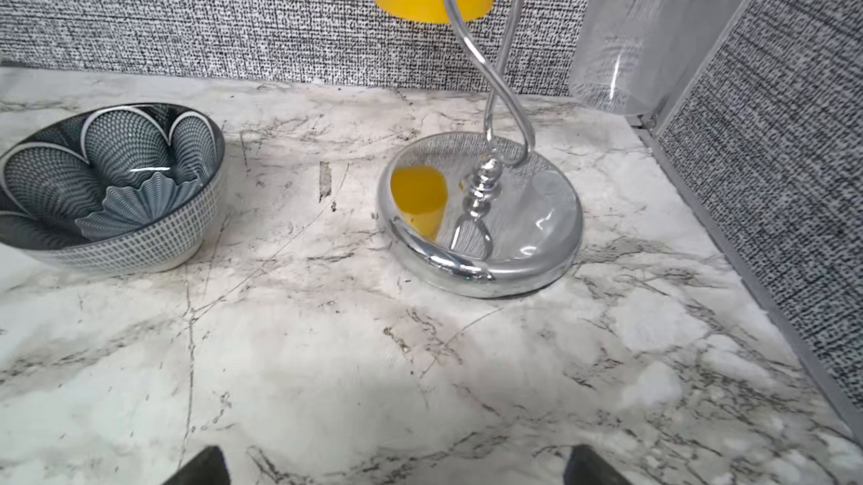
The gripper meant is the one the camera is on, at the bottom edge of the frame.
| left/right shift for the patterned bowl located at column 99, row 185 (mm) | left by 191 |
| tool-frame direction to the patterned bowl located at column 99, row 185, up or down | up |
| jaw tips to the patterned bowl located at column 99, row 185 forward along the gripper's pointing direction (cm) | 15.7 |
